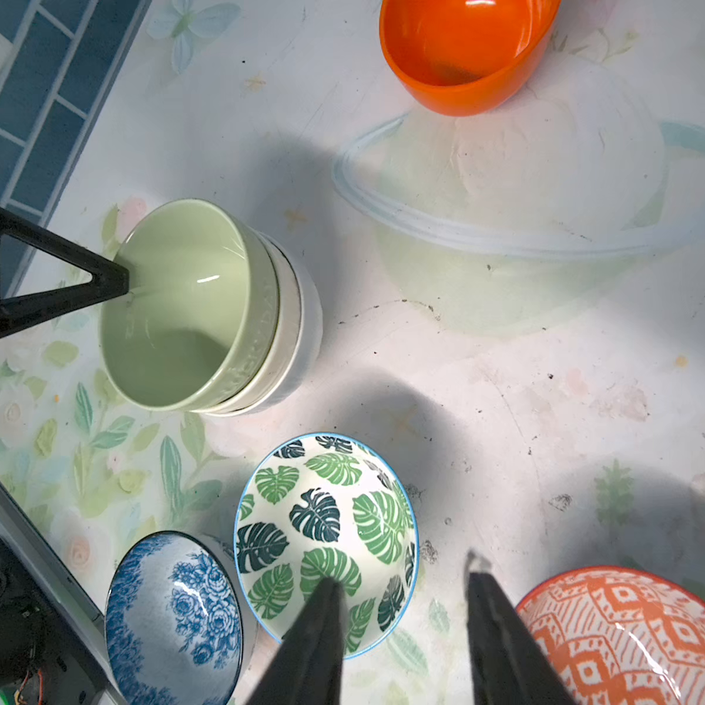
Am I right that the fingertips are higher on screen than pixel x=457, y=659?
Yes.
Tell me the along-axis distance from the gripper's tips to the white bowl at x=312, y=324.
6.9 inches forward.
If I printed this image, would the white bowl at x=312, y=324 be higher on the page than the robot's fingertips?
Yes.
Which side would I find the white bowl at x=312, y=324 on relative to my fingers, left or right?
Left, judging by the image.
